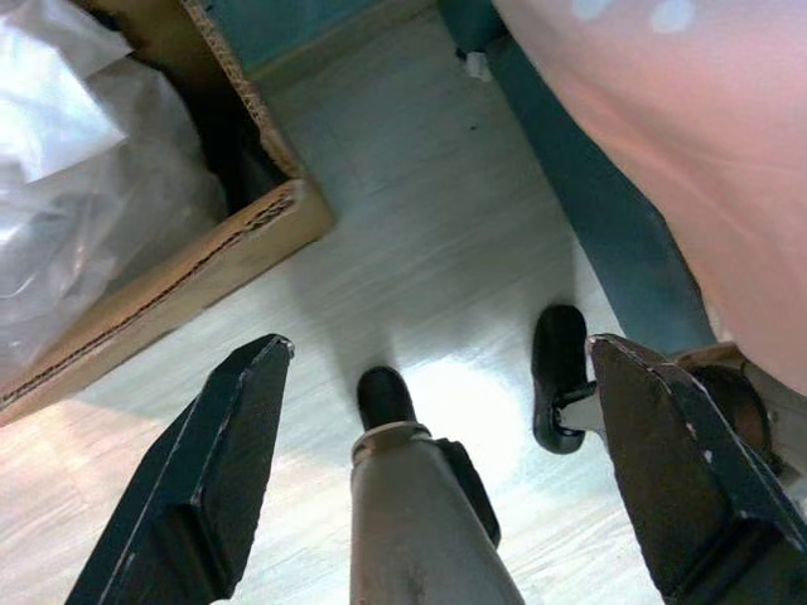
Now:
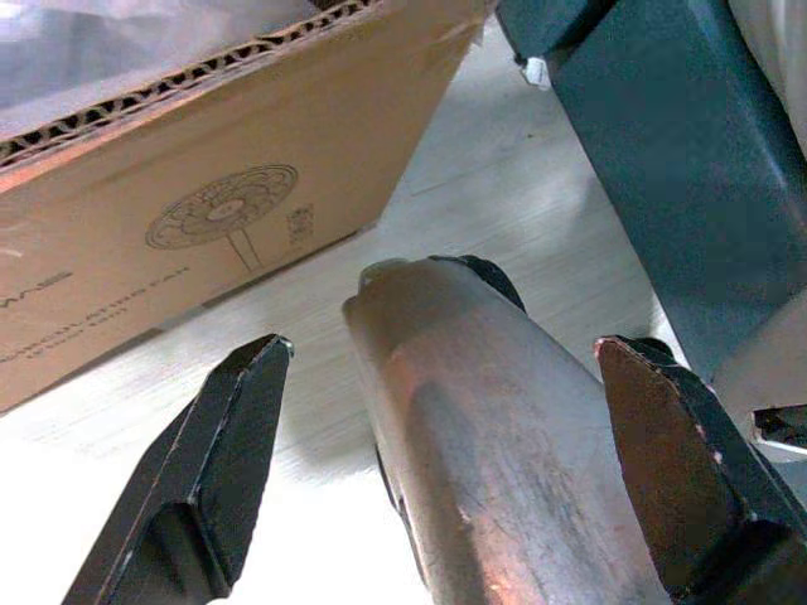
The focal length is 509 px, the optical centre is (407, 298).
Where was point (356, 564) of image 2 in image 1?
[339, 489]
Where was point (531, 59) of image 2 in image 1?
[470, 54]
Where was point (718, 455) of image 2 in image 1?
on the gripper
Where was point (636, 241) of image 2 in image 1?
[573, 217]
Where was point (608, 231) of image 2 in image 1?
[549, 208]
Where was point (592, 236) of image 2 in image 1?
[533, 215]
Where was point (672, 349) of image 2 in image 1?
[608, 311]
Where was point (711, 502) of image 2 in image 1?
on the gripper
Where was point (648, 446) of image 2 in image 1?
on the gripper
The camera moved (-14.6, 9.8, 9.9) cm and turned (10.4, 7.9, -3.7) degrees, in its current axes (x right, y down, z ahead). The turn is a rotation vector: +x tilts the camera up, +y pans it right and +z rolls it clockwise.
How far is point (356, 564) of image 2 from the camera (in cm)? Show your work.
Same point in image 1: (339, 489)
Lens distortion: small
Without the rotation = (339, 489) rotated by (-10.4, -7.9, 3.7) degrees = (238, 604)
Shift in x = 238 − 356 = -118 px
Pixels from centre = 238 − 407 = -169 px
Depth = (focal length × move right − pixels from centre × move ahead) ÷ shift = (509 × (-14.6) − (-169) × 9.9) ÷ (-118) = (-7431.4 − (-1673.1)) ÷ (-118) = -5758.3 ÷ (-118) = 48.8 cm
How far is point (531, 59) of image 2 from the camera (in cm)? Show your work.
Same point in image 1: (470, 54)
Lens distortion: small
Without the rotation = (470, 54) rotated by (-10.4, -7.9, 3.7) degrees = (409, 163)
Shift in x = 409 − 531 = -122 px
Pixels from centre = 409 − 407 = 2 px
Depth = (focal length × move right − pixels from centre × move ahead) ÷ shift = (509 × (-14.6) − 2 × 9.9) ÷ (-122) = (-7431.4 − 19.8) ÷ (-122) = -7451.2 ÷ (-122) = 61.1 cm
